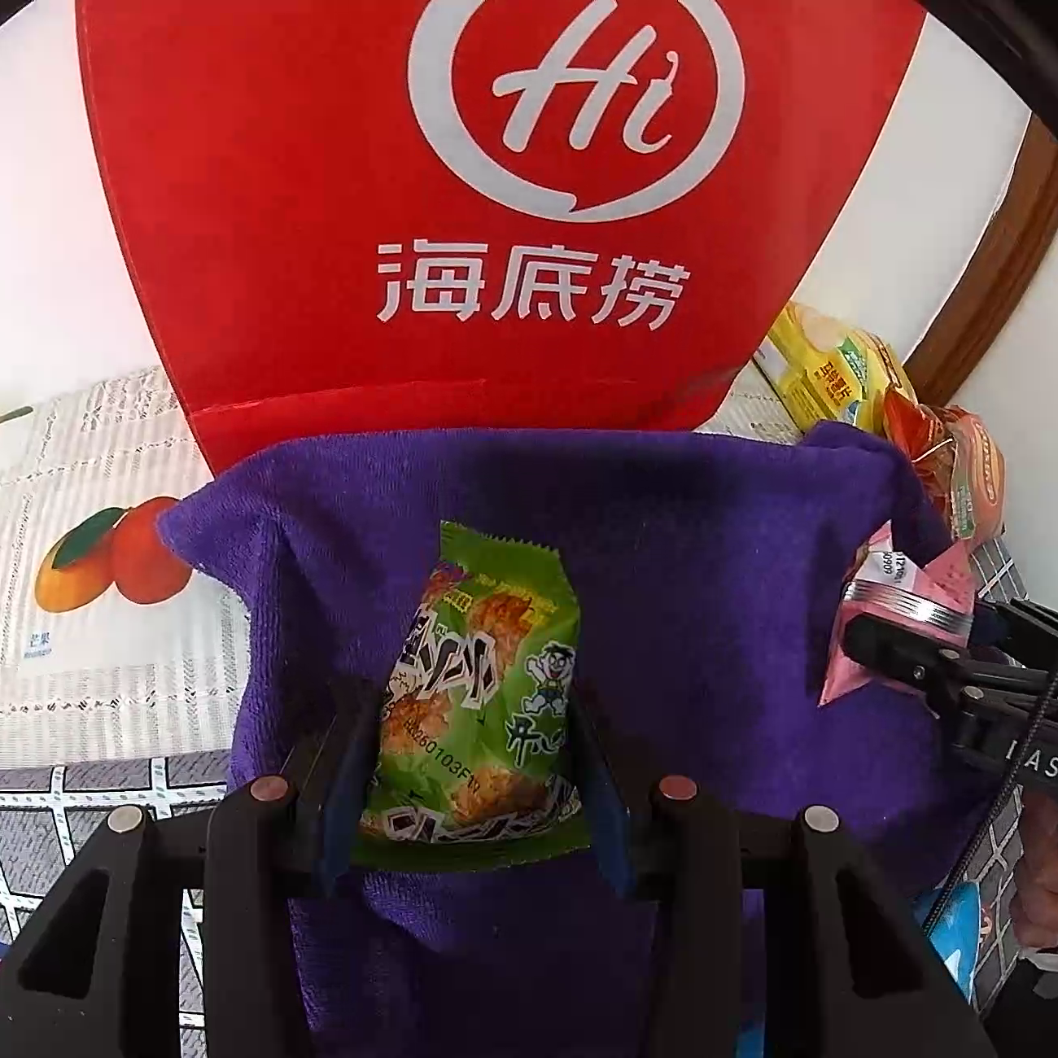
Would a 70 mm slot accommodate the green snack packet at (x=480, y=692) widthwise? Yep
depth of the purple towel
Answer in mm. Answer in a sentence. It's roughly 189 mm from the lens.
Compute the depth of the red paper bag in camera coordinates. Answer in mm. Answer in a sentence. I'd estimate 100 mm.
Check which of the green snack packet at (x=480, y=692) and the pink packet at (x=896, y=593) is farther from the camera. Answer in a sentence. The farther one is the pink packet.
